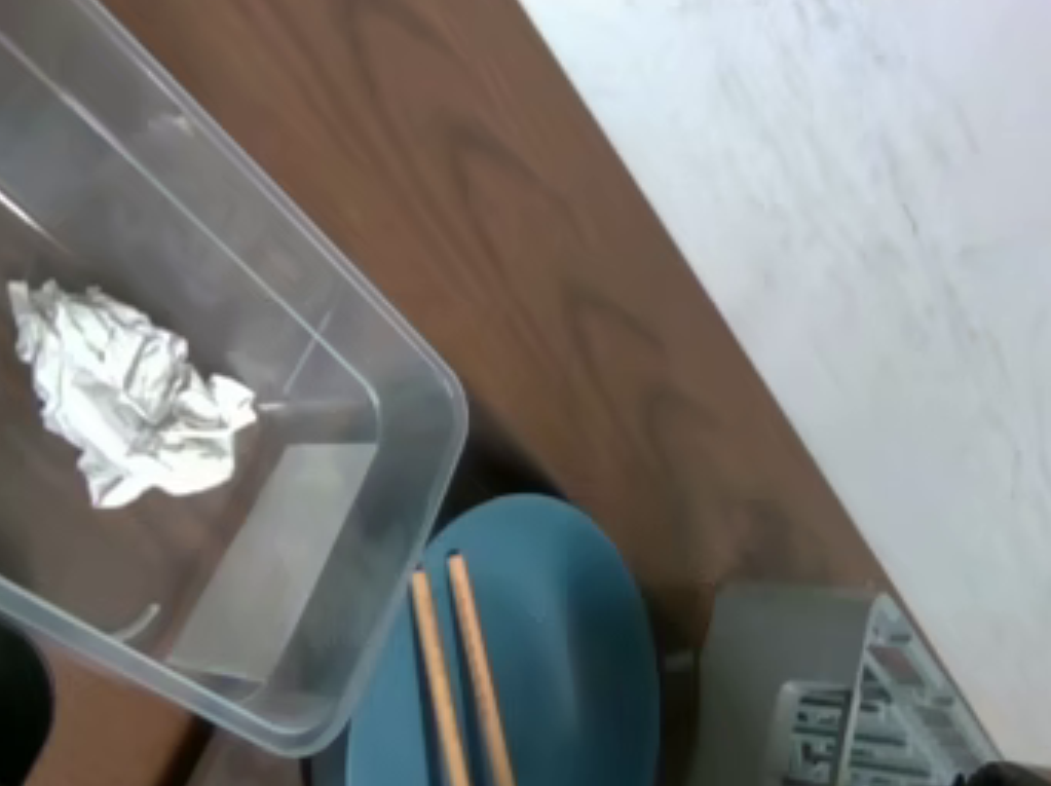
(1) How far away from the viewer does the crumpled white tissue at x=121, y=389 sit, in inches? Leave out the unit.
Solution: 12.6
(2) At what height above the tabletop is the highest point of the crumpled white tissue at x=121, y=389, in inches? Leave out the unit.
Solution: 1.2
